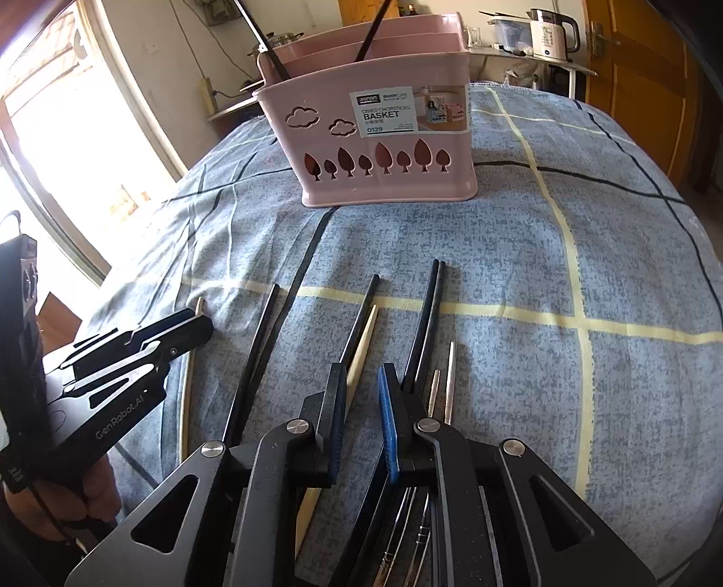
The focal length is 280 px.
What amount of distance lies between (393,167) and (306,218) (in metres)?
0.077

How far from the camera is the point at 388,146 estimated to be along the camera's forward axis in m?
0.167

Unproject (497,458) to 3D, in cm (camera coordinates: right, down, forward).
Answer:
(3.9, 4.4, 6.2)

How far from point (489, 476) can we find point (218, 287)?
0.203 m

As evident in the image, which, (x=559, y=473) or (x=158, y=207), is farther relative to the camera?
(x=158, y=207)

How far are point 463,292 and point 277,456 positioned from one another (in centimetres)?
11.8

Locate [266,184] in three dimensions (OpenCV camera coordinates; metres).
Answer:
(-0.099, -0.127, 0.265)

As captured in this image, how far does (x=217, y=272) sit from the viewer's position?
0.203 meters

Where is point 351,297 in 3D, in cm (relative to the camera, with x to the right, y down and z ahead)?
(-0.4, -0.3, 15.7)

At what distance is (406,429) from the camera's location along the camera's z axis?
0.076m

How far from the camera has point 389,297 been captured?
5.92 inches

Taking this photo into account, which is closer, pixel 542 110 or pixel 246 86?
pixel 542 110

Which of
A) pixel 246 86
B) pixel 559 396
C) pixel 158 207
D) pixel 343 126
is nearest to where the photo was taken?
pixel 559 396

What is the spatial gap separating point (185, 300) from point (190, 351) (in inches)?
2.14

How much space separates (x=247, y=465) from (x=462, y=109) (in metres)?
0.201

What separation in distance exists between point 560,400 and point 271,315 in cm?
16.4

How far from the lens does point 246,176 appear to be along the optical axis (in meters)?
0.295

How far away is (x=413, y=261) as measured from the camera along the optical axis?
6.33 inches

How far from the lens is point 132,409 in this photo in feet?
0.288

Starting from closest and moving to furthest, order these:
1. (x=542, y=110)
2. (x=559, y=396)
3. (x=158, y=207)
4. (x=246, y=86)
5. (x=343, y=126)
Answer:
(x=559, y=396)
(x=343, y=126)
(x=542, y=110)
(x=158, y=207)
(x=246, y=86)

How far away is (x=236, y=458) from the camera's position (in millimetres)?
66

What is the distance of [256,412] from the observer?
13.1 cm

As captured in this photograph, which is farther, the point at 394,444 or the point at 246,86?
the point at 246,86
